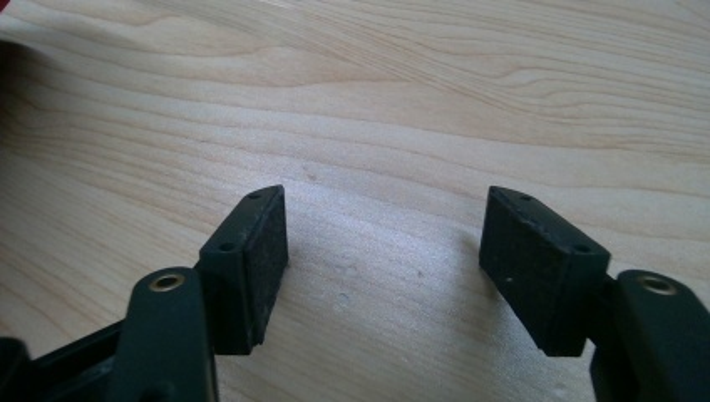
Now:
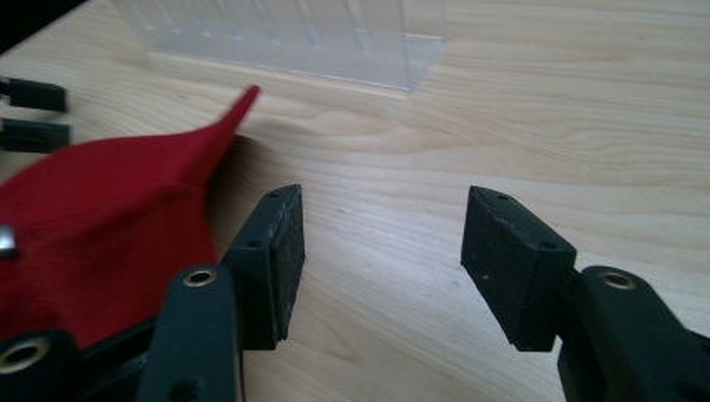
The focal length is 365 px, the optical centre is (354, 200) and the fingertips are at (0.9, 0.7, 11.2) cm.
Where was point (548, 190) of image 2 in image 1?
[482, 150]
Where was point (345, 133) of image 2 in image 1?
[194, 51]
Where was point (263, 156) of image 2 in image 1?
[51, 80]
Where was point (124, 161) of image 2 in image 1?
out of view
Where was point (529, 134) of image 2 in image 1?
[458, 70]
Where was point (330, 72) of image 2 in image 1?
out of view
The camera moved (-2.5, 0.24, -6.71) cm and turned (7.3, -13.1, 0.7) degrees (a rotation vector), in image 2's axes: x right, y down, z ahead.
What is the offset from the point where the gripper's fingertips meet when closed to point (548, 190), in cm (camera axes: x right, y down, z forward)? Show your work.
In image 1: (482, 150)
Lens distortion: small
Corrected for the turn = (482, 150) rotated by (-7.3, 13.1, -0.7) degrees = (584, 192)
Shift in x = 584 - 548 = 36 px
Pixels from centre = 584 - 354 = 230 px
Depth = (focal length * move right - pixels from centre * move ahead) / shift = (365 * (-2.5) - 230 * (-6.71)) / 36 = (-912.5 - (-1543.3)) / 36 = 630.8 / 36 = 17.5 cm
Right of the camera = (x - centre x) * depth / focal length = (548 - 354) * 17.5 / 365 = 9.3 cm
Down from the camera = (y - centre y) * depth / focal length = (190 - 200) * 17.5 / 365 = -0.5 cm
From the fingertips = (right, down, depth) - fingertips = (9.3, -0.5, 17.5) - (0.9, 0.7, 11.2) = (8.4, -1.2, 6.3) cm
Would the fingertips close on that exact spot? no
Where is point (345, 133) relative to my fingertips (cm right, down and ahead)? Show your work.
In image 1: (194, 51)
Lens distortion: small
Corrected for the turn = (194, 51) rotated by (-7.3, 13.1, -0.7) degrees = (289, 112)
Shift in x = 289 - 345 = -56 px
Pixels from centre = 289 - 354 = -65 px
Depth = (focal length * move right - pixels from centre * move ahead) / shift = (365 * (-2.5) - (-65) * (-6.71)) / (-56) = (-912.5 - 436.15) / (-56) = -1348.65 / (-56) = 24.1 cm
Right of the camera = (x - centre x) * depth / focal length = (345 - 354) * 24.1 / 365 = -0.6 cm
Down from the camera = (y - centre y) * depth / focal length = (133 - 200) * 24.1 / 365 = -4.4 cm
From the fingertips = (right, down, depth) - fingertips = (-0.6, -4.4, 24.1) - (0.9, 0.7, 11.2) = (-1.5, -5.1, 12.9) cm
Would the fingertips close on that exact spot? no
